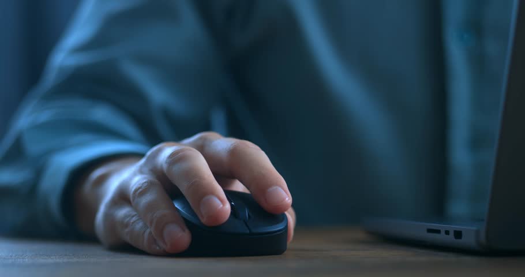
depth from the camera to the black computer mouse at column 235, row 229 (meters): 0.448
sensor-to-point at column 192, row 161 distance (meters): 0.477
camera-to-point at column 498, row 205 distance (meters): 0.417
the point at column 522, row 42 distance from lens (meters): 0.402
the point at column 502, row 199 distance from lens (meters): 0.416
